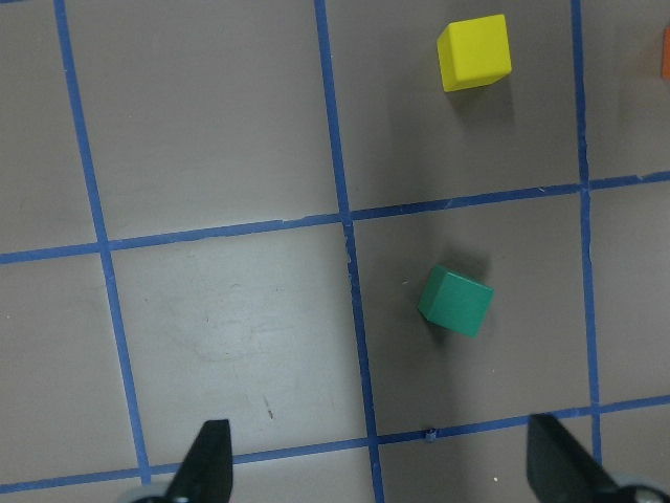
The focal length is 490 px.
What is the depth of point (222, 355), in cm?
49.5
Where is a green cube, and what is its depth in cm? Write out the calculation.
Pixel: (454, 303)
Edge pixels: (444, 327), (465, 278)
Apparent span = √((465 - 444)² + (327 - 278)²) = 53 px
Actual span ≈ 4.8 cm
Depth = focal length × actual span / apparent span = 490 × 4.8 / 53 = 44.4 cm
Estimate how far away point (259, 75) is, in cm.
44.9
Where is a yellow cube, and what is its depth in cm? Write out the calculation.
Pixel: (473, 46)
Edge pixels: (438, 58), (507, 47)
Apparent span = √((507 - 438)² + (58 - 47)²) = 70 px
Actual span ≈ 6.1 cm
Depth = focal length × actual span / apparent span = 490 × 6.1 / 70 = 42.7 cm
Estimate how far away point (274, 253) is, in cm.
47.9
